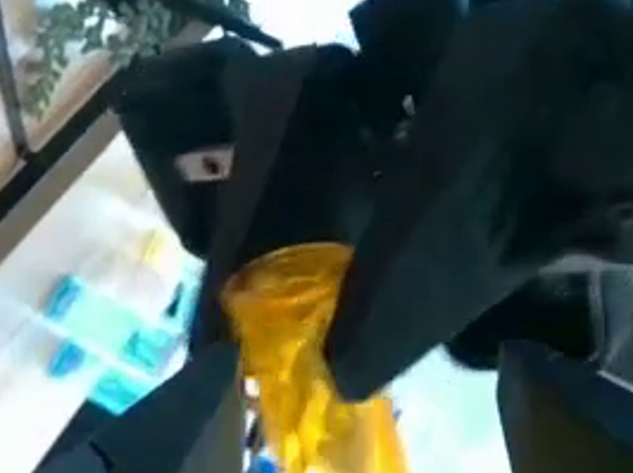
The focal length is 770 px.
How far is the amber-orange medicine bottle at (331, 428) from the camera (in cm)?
13.4
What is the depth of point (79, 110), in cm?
56.0
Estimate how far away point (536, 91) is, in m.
0.143
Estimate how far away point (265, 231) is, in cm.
15.1
